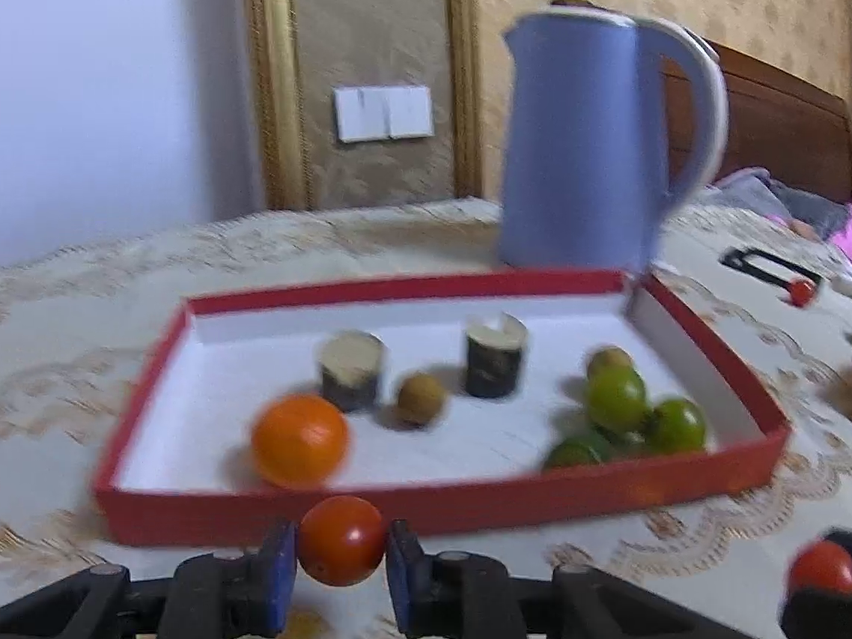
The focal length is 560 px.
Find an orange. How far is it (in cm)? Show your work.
Pixel: (298, 437)
Edge pixels: (251, 441), (349, 441)
Size in the image = 349 − 251 = 98 px
Physical size ≈ 4.2 cm
Depth = focal length × physical size ÷ size in the image = 560 × 4.2 ÷ 98 = 24.0 cm
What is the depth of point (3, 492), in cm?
25.0
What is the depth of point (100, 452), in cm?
27.7
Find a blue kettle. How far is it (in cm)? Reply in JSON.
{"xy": [585, 196], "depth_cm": 39.5}
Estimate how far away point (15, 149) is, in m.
0.74
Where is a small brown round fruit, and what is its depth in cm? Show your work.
Pixel: (423, 396)
Edge pixels: (413, 426), (428, 374)
Size in the image = √((428 − 413)² + (426 − 374)²) = 54 px
Physical size ≈ 2.6 cm
Depth = focal length × physical size ÷ size in the image = 560 × 2.6 ÷ 54 = 27.0 cm
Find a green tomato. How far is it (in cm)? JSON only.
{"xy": [614, 399], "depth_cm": 24.7}
